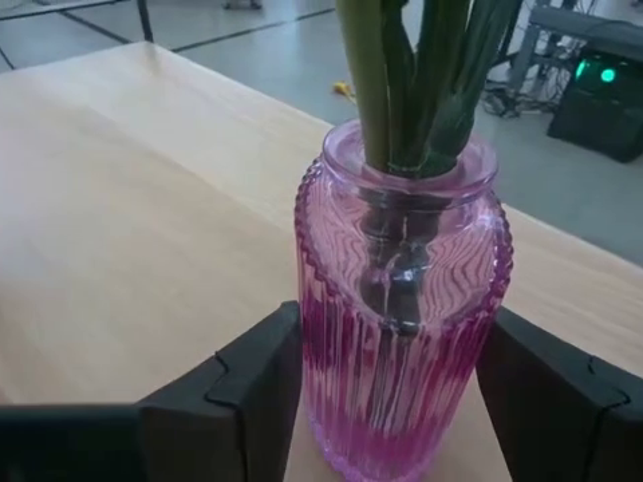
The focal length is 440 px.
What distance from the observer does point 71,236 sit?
18.1cm

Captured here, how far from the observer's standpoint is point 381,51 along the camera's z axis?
65mm

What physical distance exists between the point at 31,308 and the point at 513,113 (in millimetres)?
2868

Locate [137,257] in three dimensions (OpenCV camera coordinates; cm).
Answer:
(-7.1, 0.7, 17.3)

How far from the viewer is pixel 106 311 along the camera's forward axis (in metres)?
0.15

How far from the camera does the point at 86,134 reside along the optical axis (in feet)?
0.80

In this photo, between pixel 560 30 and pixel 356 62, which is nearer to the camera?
pixel 356 62

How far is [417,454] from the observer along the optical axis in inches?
4.12

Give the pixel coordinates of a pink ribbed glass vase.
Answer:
(399,322)

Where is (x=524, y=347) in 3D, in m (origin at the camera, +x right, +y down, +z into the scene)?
(0.037, 0.019, 0.077)

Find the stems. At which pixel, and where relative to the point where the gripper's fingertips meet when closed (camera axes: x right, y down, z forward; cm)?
(419, 81), offset (-0.2, -4.4, -4.1)

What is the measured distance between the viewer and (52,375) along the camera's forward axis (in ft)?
0.44

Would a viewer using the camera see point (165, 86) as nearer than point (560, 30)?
Yes

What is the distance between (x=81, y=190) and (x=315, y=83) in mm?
2714

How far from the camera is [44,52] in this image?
9.069 ft

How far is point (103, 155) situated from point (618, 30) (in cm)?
270.9

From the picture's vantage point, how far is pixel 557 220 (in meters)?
1.83

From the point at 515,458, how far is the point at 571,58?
2884 millimetres

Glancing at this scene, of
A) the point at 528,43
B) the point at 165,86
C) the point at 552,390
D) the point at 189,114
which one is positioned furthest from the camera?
the point at 528,43
